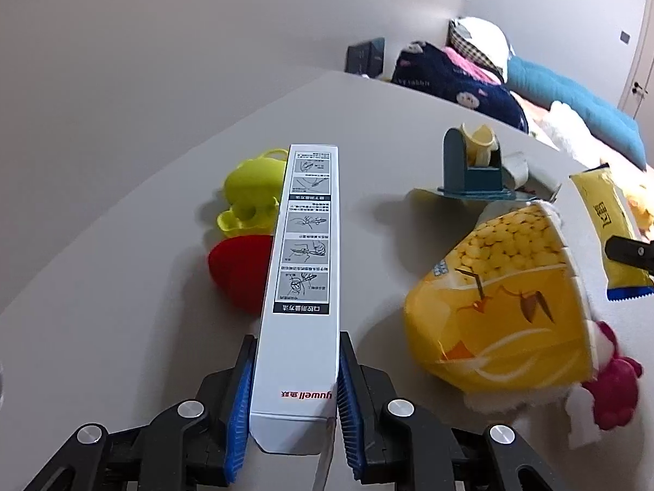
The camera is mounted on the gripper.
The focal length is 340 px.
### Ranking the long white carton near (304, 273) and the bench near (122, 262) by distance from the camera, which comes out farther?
That's the bench.

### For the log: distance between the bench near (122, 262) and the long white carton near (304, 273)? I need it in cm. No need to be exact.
I'd say 14cm.

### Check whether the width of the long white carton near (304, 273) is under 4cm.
yes

